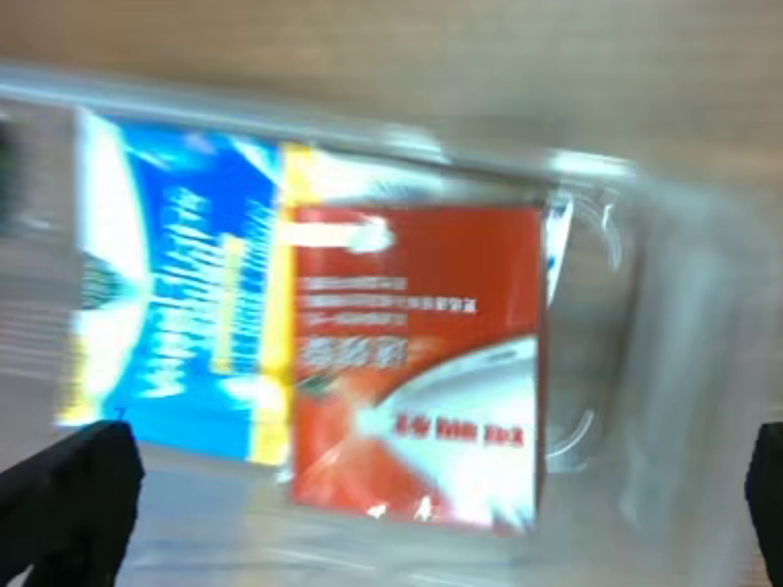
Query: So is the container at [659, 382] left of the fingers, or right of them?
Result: right
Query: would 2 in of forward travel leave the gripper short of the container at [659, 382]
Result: yep
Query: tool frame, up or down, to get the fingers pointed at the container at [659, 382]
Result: down
